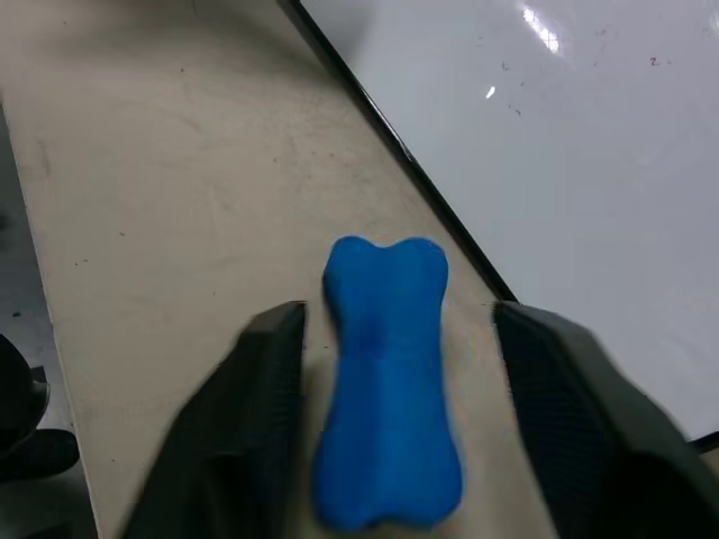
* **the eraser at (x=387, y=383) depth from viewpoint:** 10.4 centimetres.
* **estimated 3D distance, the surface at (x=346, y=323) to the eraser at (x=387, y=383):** 2.3 centimetres.
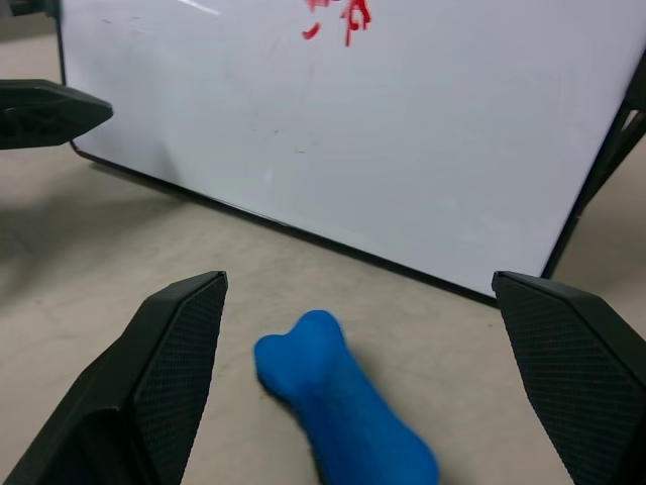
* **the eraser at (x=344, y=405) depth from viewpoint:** 13.3 centimetres.
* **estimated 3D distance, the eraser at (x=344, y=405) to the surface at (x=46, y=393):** 11.5 centimetres.
